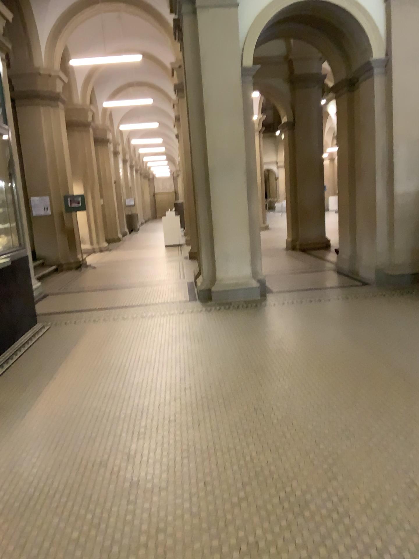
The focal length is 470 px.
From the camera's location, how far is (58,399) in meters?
3.60

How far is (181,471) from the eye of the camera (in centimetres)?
253

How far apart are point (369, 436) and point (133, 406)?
5.36 feet

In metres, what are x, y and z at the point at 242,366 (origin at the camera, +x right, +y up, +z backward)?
(0.28, -0.77, -4.03)

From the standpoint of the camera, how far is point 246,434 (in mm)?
2879

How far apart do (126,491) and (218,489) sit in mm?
473

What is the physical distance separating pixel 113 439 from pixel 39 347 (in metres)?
2.32

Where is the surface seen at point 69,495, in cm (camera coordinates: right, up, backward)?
(-72, -112, -240)

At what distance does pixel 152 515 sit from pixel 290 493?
0.67 meters

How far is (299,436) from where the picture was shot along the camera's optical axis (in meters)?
2.80

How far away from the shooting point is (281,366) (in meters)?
3.96

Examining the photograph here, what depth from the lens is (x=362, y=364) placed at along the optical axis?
12.8 ft

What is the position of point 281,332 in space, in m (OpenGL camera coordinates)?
(0.75, -0.57, -4.93)

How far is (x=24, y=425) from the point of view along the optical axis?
127 inches

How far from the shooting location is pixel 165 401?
344 cm

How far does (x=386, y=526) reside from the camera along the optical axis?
79.7 inches
